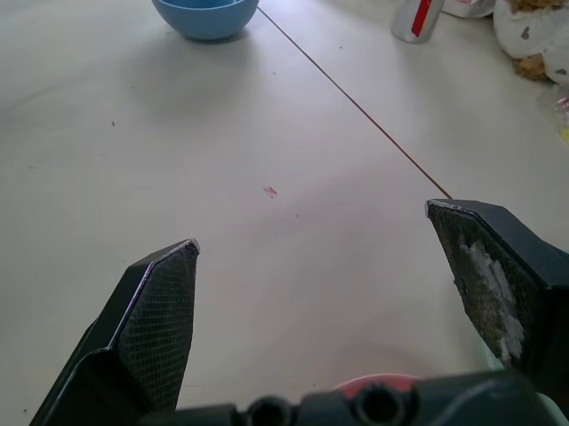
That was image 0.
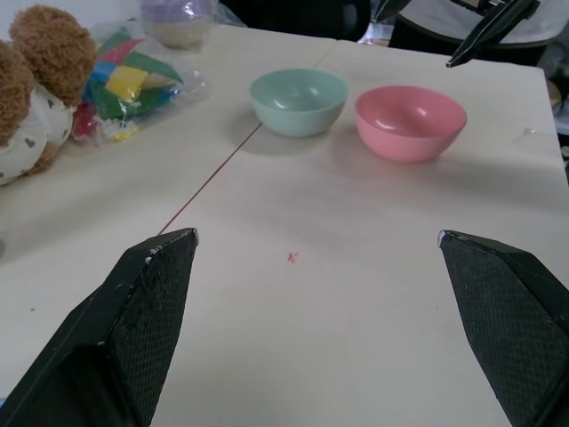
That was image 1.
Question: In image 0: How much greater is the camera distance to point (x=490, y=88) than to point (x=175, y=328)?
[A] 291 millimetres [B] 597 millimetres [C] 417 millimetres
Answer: [A] 291 millimetres

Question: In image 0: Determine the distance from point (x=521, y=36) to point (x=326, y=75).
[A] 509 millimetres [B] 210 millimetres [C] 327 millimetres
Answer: [B] 210 millimetres

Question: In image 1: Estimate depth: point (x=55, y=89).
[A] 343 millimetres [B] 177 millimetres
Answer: [A] 343 millimetres

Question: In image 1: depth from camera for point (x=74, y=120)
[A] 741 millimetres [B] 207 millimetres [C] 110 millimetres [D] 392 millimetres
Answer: [D] 392 millimetres

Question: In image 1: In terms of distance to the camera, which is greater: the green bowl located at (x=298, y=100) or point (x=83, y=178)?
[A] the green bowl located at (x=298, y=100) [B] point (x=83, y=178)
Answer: [A] the green bowl located at (x=298, y=100)

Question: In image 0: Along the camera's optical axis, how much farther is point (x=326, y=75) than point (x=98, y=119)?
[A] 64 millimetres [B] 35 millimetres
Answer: [A] 64 millimetres

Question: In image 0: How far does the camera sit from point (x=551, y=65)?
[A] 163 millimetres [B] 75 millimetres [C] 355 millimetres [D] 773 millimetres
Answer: [C] 355 millimetres

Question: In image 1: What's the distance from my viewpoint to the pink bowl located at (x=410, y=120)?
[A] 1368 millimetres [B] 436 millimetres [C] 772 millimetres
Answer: [B] 436 millimetres

